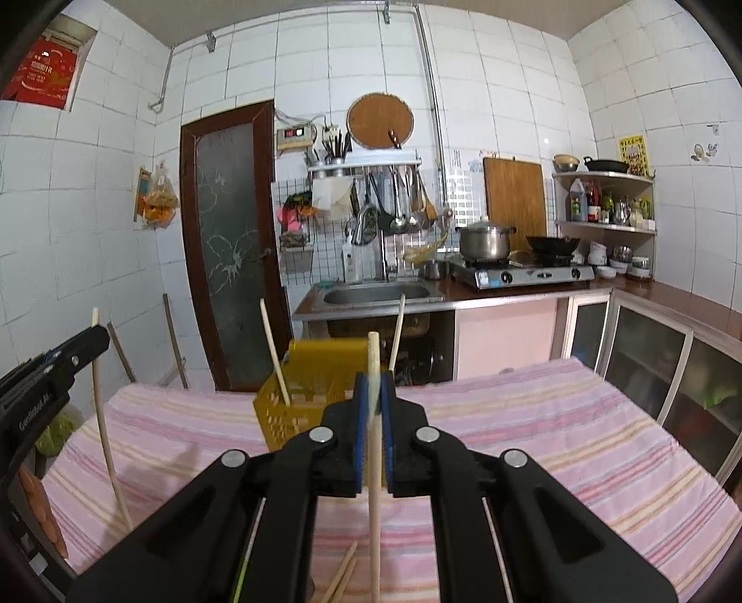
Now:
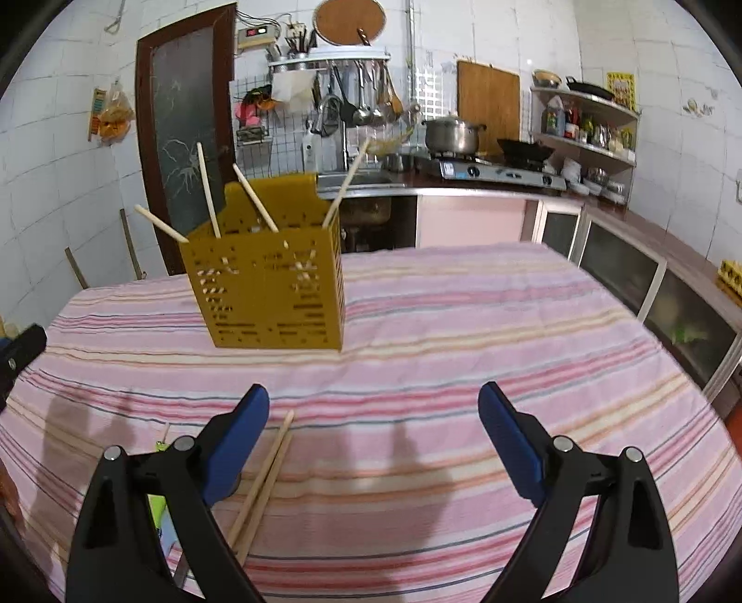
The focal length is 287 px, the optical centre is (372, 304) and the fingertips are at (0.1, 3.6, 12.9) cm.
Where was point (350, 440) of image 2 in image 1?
[404, 563]
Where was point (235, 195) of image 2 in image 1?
[298, 353]
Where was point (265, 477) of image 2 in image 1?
[334, 589]
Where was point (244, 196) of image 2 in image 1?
[306, 356]
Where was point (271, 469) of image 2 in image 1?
[339, 584]
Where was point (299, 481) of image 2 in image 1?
[362, 591]
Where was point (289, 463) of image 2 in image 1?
[354, 580]
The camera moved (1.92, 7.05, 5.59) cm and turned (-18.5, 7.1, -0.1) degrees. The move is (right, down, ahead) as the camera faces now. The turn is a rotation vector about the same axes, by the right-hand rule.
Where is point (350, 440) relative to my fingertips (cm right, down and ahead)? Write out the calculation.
Same point in image 1: (404, 563)
Lens distortion: too large to triangulate
Estimated depth ~ 20.0 cm
Right of the camera ~ -1.7 cm
Down from the camera ~ 10.4 cm
Offset = (right, down, depth) - fingertips = (-1.7, 10.4, 20.0) - (0.1, 3.6, 12.9) = (-1.8, 6.8, 7.1) cm
Would the fingertips close on that exact spot? no
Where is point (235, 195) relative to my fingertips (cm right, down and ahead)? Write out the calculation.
Same point in image 1: (298, 353)
Lens distortion: too large to triangulate
Estimated depth ~ 27.1 cm
Right of the camera ~ -14.9 cm
Down from the camera ~ -11.9 cm
Offset = (right, down, depth) - fingertips = (-14.9, -11.9, 27.1) - (0.1, 3.6, 12.9) = (-15.0, -15.5, 14.2) cm
Would the fingertips close on that exact spot? no
